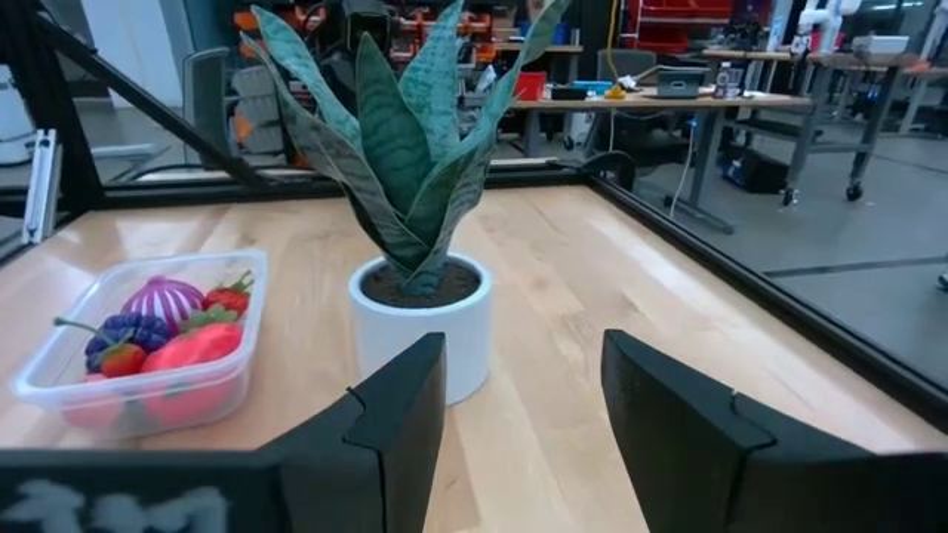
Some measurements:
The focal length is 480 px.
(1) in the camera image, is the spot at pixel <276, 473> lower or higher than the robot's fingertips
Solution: Lower.
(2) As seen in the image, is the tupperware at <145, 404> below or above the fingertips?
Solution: Below.
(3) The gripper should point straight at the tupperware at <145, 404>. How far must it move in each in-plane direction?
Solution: Left 20.0 centimetres / down 11.3 centimetres.
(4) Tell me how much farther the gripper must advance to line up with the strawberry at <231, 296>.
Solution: Approximately 24.1 centimetres.
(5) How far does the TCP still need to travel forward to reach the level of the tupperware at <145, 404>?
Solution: Approximately 13.1 centimetres.
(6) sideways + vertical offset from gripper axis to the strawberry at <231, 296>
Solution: Left 19.9 centimetres / down 9.4 centimetres.
